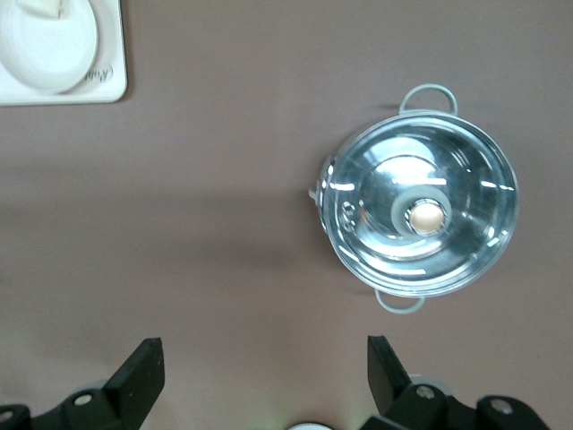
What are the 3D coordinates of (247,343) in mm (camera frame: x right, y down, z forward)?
(-79, 245, 666)

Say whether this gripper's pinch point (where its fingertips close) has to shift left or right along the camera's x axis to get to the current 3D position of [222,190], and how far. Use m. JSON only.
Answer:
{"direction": "left", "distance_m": 0.106}

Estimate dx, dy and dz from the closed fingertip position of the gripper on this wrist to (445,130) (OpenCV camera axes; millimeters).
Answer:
(208, -168, 270)

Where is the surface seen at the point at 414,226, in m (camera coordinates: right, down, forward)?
(0.143, 0.011, 0.396)

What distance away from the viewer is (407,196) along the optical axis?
1.341ft

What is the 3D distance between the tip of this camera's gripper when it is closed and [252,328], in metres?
0.521

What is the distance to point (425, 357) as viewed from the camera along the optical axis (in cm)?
62.2

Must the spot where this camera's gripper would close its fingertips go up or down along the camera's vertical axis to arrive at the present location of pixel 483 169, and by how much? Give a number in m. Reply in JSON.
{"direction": "up", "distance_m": 0.122}

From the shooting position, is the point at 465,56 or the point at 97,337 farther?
the point at 97,337

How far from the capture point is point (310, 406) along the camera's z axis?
2.215 ft

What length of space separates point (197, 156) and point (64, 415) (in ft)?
1.786

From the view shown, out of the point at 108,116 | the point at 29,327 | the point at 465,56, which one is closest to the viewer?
the point at 465,56

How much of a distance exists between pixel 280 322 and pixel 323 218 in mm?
267

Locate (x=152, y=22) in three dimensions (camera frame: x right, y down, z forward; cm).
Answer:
(-22.7, -32.3, 57.4)

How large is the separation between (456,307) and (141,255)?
22.84 inches

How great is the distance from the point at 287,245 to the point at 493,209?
0.323 metres

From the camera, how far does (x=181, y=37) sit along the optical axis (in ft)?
1.876

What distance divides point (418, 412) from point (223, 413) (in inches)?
28.57

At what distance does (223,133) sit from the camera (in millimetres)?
594

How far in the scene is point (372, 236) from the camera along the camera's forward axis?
0.536m

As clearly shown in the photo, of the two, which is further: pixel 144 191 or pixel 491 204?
pixel 144 191

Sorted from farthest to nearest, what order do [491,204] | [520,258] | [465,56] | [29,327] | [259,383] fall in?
[29,327] > [259,383] > [520,258] > [465,56] > [491,204]

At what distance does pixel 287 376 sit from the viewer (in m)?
0.669

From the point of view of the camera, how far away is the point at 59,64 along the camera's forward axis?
60.6 cm

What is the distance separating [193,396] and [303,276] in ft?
1.164

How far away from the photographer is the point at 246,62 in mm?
565

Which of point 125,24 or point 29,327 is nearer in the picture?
point 125,24
